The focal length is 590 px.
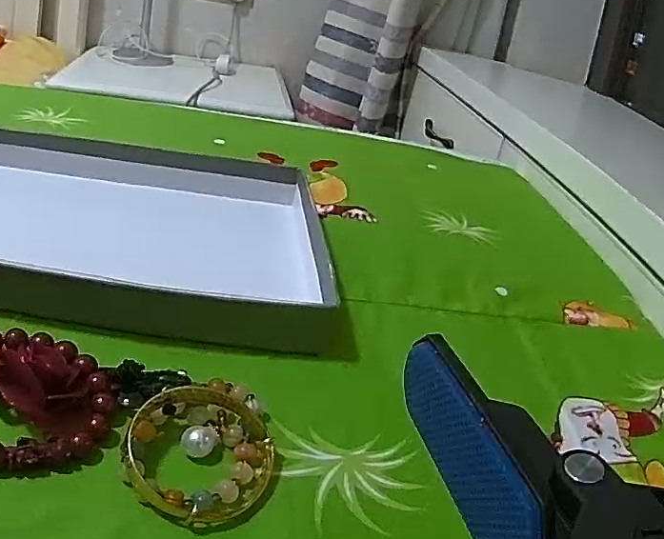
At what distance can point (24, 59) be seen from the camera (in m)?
1.155

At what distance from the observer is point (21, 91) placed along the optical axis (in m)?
0.532

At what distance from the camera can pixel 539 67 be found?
1109mm

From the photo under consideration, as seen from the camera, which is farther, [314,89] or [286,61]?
[286,61]

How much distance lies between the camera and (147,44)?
1392 mm

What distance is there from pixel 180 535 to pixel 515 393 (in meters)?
0.198

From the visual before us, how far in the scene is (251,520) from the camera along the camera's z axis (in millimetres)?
214

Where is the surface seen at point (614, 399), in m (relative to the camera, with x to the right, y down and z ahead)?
(0.178, 0.083, 0.328)

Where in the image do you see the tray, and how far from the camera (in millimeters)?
(82, 295), 264 millimeters

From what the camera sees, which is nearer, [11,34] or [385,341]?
[385,341]

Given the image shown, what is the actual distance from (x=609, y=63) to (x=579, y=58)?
0.072m

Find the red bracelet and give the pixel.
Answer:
[52, 389]

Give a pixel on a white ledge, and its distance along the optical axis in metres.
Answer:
(653, 168), 0.597 metres

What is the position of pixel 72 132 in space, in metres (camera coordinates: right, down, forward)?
(-0.228, -0.120, 0.476)

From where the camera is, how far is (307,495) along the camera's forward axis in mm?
231

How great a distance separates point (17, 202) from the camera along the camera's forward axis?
1.149 feet

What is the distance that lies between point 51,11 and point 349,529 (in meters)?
1.518

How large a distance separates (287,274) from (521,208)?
0.991 ft

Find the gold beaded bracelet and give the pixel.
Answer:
(176, 496)

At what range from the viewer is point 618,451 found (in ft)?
0.950

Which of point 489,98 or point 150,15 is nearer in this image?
point 489,98
